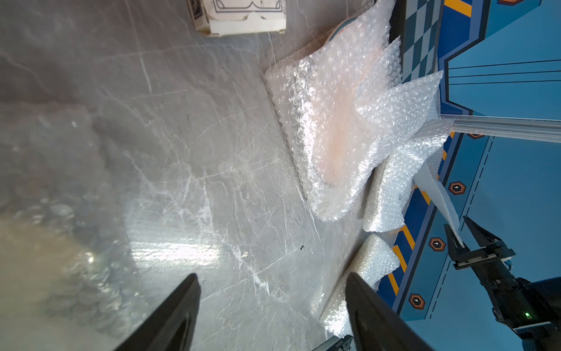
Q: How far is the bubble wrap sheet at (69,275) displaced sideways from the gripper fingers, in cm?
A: 9.4 centimeters left
